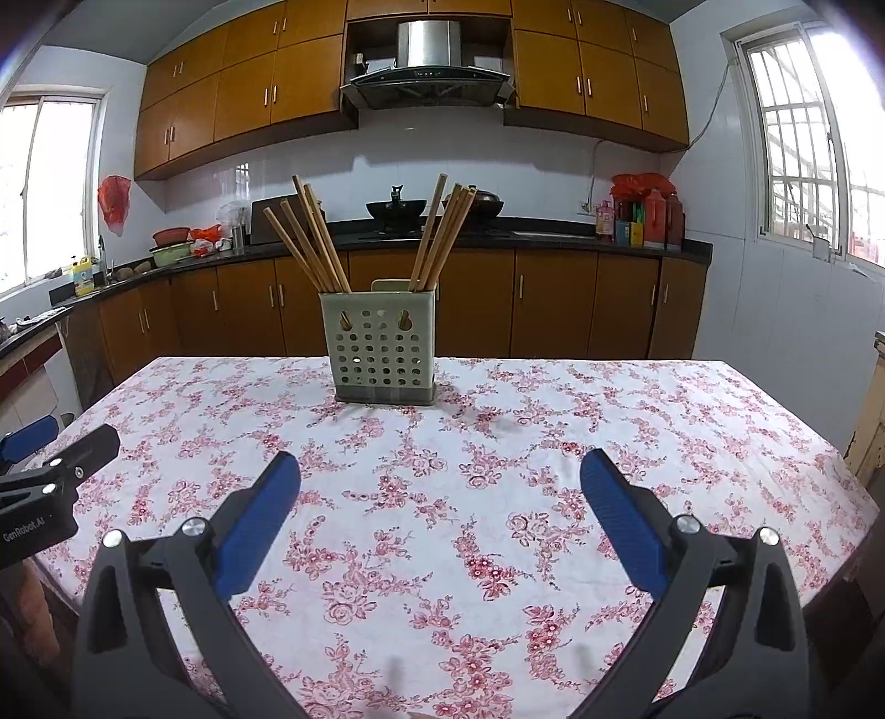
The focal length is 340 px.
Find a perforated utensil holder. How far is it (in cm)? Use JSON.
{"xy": [382, 363], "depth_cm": 40.6}
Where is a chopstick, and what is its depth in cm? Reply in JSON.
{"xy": [308, 273], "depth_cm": 35.3}
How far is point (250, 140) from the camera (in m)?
1.520
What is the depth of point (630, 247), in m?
1.454
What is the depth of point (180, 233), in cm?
167.4
